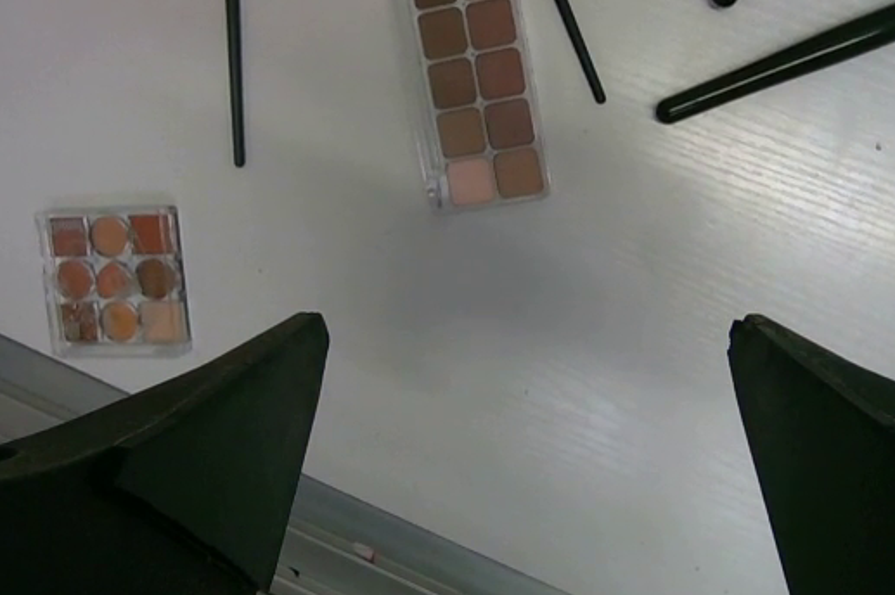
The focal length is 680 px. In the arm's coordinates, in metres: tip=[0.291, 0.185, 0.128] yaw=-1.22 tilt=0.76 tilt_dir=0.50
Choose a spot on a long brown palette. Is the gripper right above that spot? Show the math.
Long brown palette: at (471, 45)
Where the gripper would land: (577, 241)
Error right in the image ≈ -0.043 m
Error up in the image ≈ 0.083 m
Image right, in the arm's axes = (cos(yaw), sin(yaw)) = (cos(-1.22), sin(-1.22)) = (0.344, -0.939)
Image up, in the arm's axes = (-sin(yaw), cos(yaw)) = (0.939, 0.344)
Move = error right * image right + error up * image up = -0.043 * (0.344, -0.939) + 0.083 * (0.939, 0.344) = (0.063, 0.069) m
New position = tip + move = (0.291, 0.185) + (0.063, 0.069) = (0.354, 0.254) m
Distance to move = sqrt(0.063^2 + 0.069^2) = 0.093 m
Lined up (within 0.02 m)? 0.093 >= 0.02, so no
